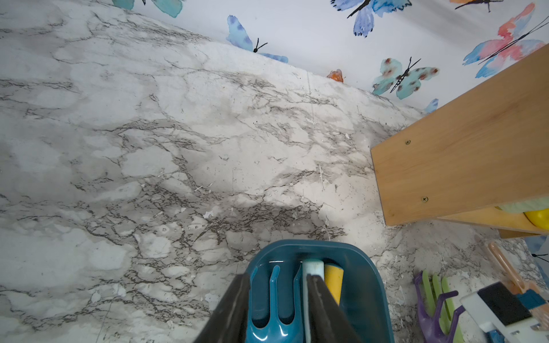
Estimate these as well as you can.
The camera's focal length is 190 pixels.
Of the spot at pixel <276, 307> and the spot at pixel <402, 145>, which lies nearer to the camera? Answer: the spot at pixel <276, 307>
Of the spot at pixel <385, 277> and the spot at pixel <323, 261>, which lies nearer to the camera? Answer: the spot at pixel <323, 261>
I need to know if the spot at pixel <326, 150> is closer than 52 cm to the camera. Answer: yes
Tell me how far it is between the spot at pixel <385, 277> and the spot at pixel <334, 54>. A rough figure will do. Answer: 41 cm
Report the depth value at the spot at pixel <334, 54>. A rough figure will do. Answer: 42 cm
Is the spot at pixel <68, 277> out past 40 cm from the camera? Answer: no
